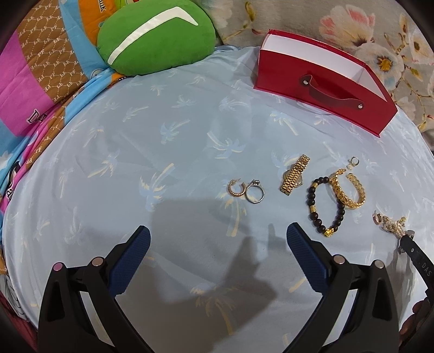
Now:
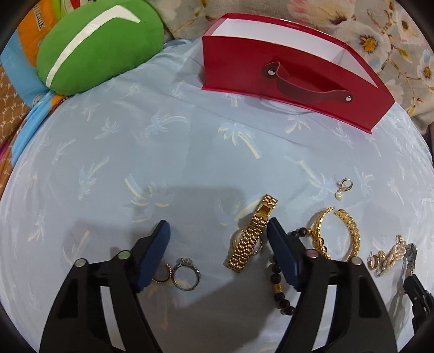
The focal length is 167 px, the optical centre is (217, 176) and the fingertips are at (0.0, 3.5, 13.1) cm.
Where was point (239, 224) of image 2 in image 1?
[287, 168]
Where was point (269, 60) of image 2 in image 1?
[304, 73]
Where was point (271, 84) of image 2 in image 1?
[305, 90]
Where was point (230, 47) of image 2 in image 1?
[278, 61]
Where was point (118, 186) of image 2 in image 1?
[201, 137]
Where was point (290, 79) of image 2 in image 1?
[319, 88]
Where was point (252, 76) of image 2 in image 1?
[292, 84]
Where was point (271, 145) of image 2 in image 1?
[305, 129]
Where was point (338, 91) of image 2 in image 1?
[352, 99]
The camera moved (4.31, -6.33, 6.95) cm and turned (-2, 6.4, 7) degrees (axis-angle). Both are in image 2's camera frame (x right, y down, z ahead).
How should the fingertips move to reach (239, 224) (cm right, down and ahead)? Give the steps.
Same point in image 1: (287, 168)
Lens distortion: small
Corrected for the turn = (287, 168) rotated by (2, -6.4, -7) degrees = (264, 156)
Shift in y = 156 - 224 = -68 px
Pixels from centre = 156 - 176 = -20 px
Depth = (focal length * move down - pixels from centre * move ahead) / shift = (167 * (-6.33) - (-20) * 6.95) / (-68) = (-1057.11 - (-139)) / (-68) = -918.11 / (-68) = 13.5 cm
Right of the camera ~ 1.9 cm
Down from the camera ~ 4.1 cm
From the fingertips = (right, down, depth) - fingertips = (1.9, 4.1, 13.5) - (0.0, 3.5, 13.1) = (1.9, 0.6, 0.4) cm
Would closing now pinch that exact spot? yes
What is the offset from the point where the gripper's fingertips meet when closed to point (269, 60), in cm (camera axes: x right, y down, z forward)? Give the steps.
Same point in image 1: (304, 73)
Lens distortion: too large to triangulate
Estimated depth ~ 17.1 cm
Right of the camera ~ 6.8 cm
Down from the camera ~ -15.1 cm
From the fingertips = (right, down, depth) - fingertips = (6.8, -15.1, 17.1) - (0.0, 3.5, 13.1) = (6.8, -18.6, 4.0) cm
Would closing now pinch that exact spot? no
